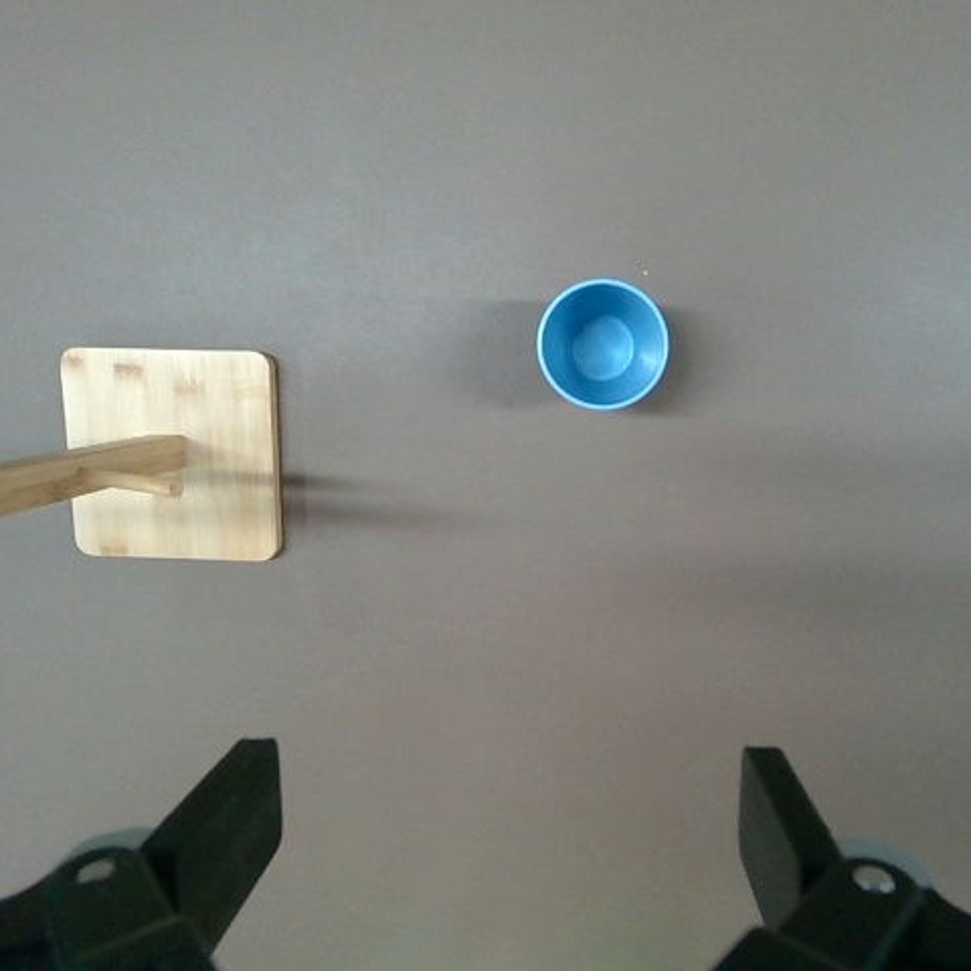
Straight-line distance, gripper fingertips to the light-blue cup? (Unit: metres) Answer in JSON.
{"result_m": 0.448}
